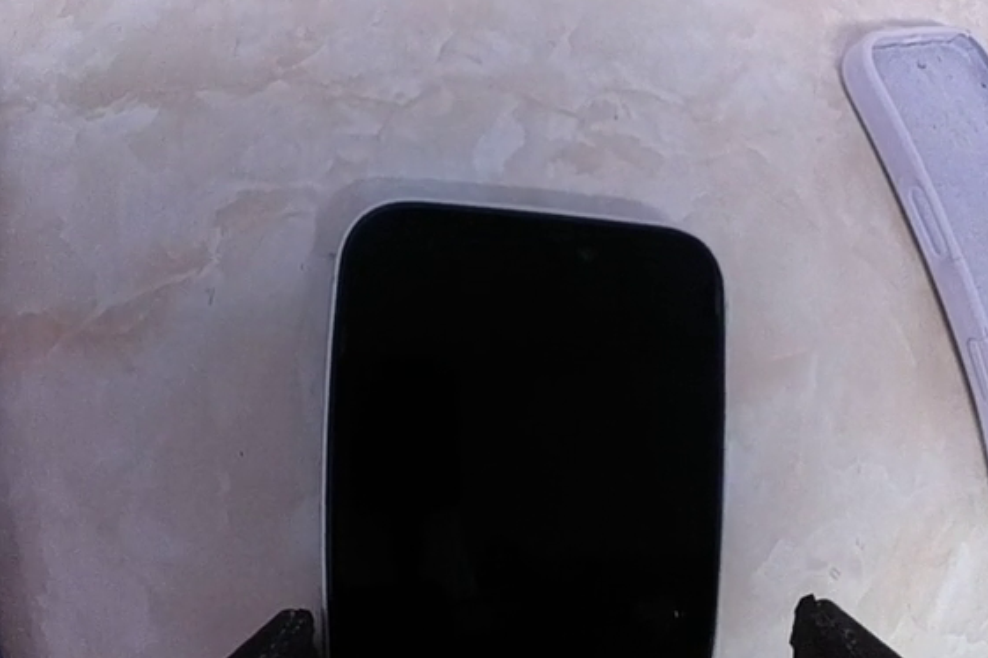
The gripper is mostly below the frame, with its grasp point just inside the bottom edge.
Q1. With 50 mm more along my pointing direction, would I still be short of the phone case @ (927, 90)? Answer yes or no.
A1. Yes

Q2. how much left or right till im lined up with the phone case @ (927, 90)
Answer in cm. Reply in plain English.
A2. The TCP must translate sideways to align with the phone case @ (927, 90), by 11.5 cm to the right.

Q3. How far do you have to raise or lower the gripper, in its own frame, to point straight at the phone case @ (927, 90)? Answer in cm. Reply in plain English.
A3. For the arm to point straight at the phone case @ (927, 90), its up/down shift in the gripper's own frame is 8.6 cm up.

